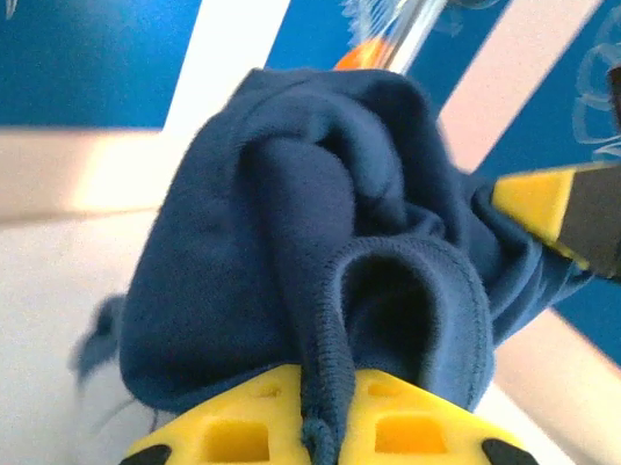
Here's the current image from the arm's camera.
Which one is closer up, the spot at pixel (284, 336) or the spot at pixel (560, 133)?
The spot at pixel (284, 336).
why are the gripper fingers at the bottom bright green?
they're not green, they're yellow
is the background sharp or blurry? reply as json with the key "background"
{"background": "blurry"}
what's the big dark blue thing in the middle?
a bunched-up piece of fabric
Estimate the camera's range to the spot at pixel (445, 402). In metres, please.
0.075 metres.
